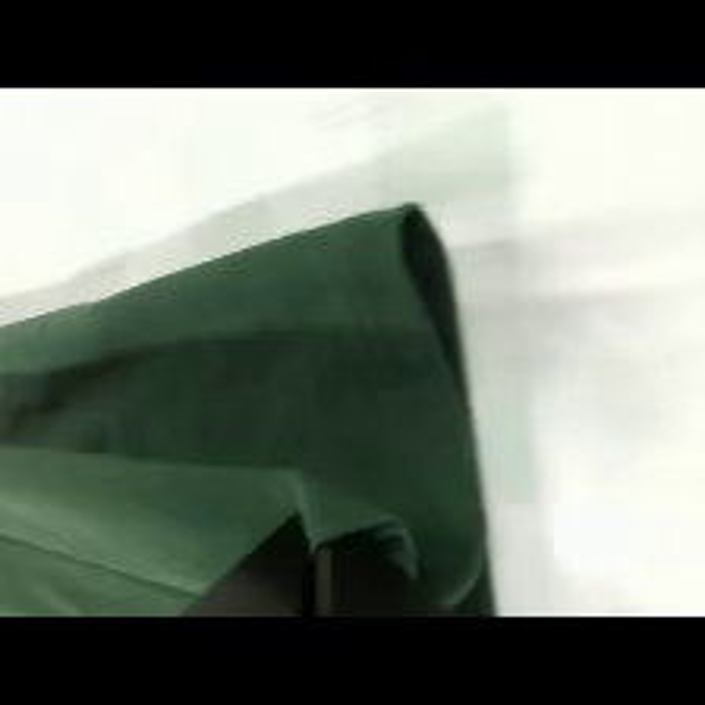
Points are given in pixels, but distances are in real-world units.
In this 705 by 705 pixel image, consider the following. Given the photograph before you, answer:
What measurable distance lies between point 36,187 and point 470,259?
0.685 ft

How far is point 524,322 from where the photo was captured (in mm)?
184

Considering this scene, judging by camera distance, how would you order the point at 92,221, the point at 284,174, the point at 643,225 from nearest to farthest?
the point at 643,225 → the point at 284,174 → the point at 92,221

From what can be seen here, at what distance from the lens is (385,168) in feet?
0.655

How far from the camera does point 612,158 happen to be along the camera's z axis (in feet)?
0.533

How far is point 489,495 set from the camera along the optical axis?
20.4 cm

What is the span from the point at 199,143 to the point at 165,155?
18mm

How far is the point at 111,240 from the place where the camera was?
0.949 feet

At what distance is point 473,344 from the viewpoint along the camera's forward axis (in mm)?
196

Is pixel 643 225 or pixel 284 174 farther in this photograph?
pixel 284 174

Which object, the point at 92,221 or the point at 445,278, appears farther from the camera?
the point at 92,221

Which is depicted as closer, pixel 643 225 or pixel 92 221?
pixel 643 225

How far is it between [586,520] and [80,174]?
228 millimetres

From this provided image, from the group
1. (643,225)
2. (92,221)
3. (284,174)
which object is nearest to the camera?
(643,225)

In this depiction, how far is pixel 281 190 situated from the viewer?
225 mm

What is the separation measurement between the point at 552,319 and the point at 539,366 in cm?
1.3

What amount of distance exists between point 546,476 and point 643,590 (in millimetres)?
36

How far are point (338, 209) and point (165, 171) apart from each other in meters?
0.079

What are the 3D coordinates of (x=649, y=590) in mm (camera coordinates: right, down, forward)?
(85, 49, 180)

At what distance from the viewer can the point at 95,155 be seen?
27.9cm

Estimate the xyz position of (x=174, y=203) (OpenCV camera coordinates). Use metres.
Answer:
(-0.047, -0.068, 0.260)

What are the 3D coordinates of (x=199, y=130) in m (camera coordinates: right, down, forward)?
(-0.036, -0.087, 0.241)

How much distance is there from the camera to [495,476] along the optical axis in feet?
0.659
